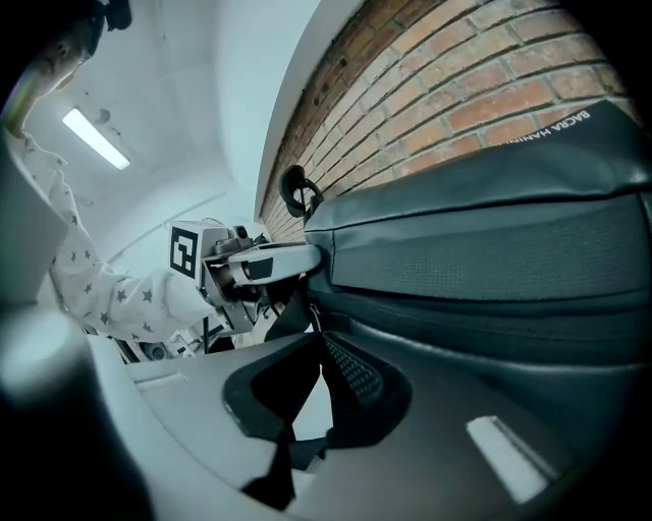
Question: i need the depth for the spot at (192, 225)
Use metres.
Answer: 0.133 metres

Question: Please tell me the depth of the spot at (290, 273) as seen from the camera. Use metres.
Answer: 0.149 metres

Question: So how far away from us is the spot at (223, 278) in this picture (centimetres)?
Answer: 15.3 centimetres

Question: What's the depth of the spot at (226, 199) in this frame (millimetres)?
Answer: 2244 millimetres

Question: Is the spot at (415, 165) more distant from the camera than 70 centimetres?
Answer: nope

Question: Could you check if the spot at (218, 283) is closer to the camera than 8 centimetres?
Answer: nope

